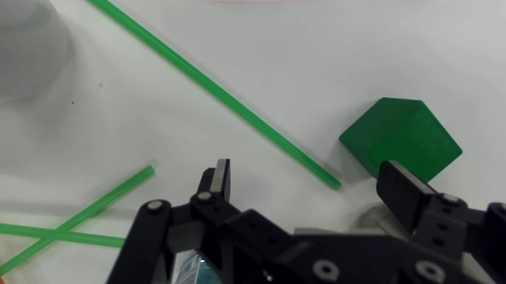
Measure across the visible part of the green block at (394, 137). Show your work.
Real span: about 6.7 cm
Edges: (369, 108), (431, 178)
Span in pixels = sqrt((431 - 369)^2 + (178 - 108)^2) = 94 px
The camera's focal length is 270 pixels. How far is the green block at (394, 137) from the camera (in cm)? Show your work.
Distance from the camera = focal length * real span / span in pixels = 270 * 6.7 / 94 = 19.2 cm
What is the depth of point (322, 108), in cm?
22.3
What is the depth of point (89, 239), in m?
0.235
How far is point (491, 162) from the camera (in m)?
0.236
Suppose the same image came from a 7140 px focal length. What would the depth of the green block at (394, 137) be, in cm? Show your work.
Distance from the camera = focal length * real span / span in pixels = 7140 * 6.7 / 94 = 508.9 cm
